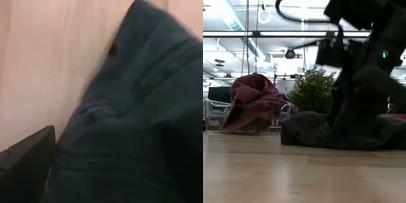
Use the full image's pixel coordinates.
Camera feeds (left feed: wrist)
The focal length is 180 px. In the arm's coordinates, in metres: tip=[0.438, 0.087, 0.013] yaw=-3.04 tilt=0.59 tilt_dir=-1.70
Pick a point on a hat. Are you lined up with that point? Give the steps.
Hat: pixel (173, 113)
Going straight down, the gripper lands at: (110, 133)
Offset right in the picture ~ 0.027 m
Offset up in the picture ~ 0.009 m
Picture right, in the arm's axes = (cos(yaw), sin(yaw)) = (cos(-3.04), sin(-3.04)) = (-0.995, -0.101)
Picture up, in the arm's axes = (-sin(yaw), cos(yaw)) = (0.101, -0.995)
Move = offset right * picture right + offset up * picture up = 0.027 * (-0.995, -0.101) + 0.009 * (0.101, -0.995) = (-0.026, -0.012) m
Target = tip + move = (0.438, 0.087) + (-0.026, -0.012) = (0.412, 0.075) m
Distance to move = sqrt((-0.026)**2 + (-0.012)**2) = 0.029 m
Lined up (within 0.02 m)? 0.029 >= 0.02, so no
